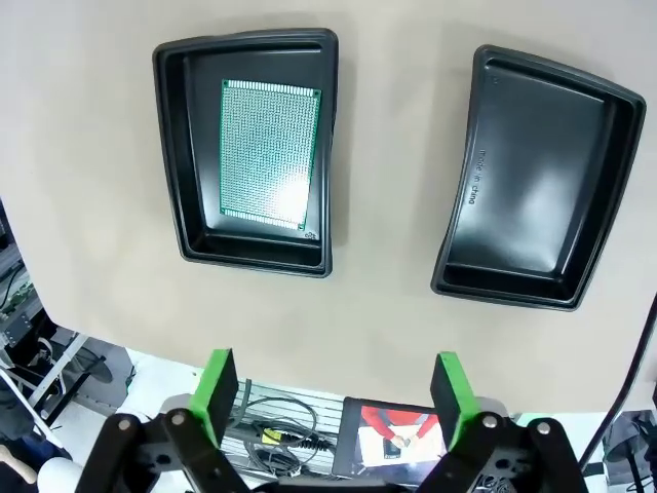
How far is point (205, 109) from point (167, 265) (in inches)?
7.03

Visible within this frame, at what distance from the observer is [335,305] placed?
0.355 m

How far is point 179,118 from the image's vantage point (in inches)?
10.45

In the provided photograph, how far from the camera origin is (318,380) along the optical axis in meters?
0.420

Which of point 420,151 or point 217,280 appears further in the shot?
point 217,280

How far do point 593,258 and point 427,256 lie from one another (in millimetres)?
146

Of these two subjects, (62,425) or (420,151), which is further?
(62,425)

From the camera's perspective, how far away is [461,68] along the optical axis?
8.79 inches

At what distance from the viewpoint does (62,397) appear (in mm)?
2015

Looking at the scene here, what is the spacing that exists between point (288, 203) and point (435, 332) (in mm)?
189

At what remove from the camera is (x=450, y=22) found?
20.7 cm

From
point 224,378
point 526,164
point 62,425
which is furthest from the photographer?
point 62,425

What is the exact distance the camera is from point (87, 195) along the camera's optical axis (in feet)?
1.126

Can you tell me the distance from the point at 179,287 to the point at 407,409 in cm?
45.9

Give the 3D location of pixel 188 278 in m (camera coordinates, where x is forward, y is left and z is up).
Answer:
(0.375, 0.150, -0.024)

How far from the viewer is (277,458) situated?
0.824m

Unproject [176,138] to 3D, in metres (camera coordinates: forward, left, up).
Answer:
(0.267, 0.122, 0.095)

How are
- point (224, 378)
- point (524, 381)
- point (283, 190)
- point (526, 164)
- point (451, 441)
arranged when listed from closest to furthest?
point (451, 441) < point (224, 378) < point (526, 164) < point (283, 190) < point (524, 381)

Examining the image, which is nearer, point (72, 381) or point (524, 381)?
point (524, 381)

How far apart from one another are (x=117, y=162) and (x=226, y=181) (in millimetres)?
125

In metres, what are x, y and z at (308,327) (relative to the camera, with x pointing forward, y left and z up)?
(0.376, 0.020, -0.073)

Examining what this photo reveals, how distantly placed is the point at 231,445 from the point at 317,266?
2.516 ft

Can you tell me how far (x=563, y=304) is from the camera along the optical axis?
27.1 centimetres
